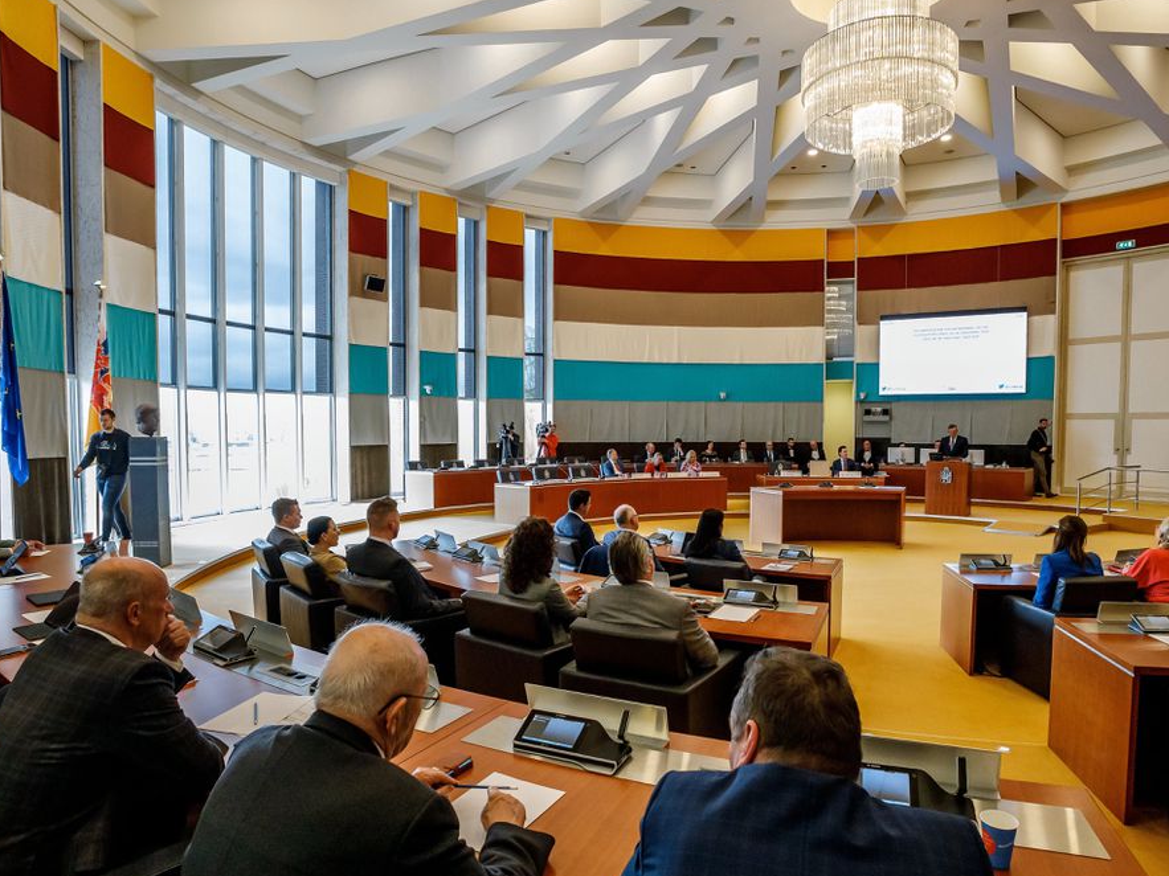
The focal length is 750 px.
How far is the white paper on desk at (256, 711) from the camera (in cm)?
227.9
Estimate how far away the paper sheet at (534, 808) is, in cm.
180.3
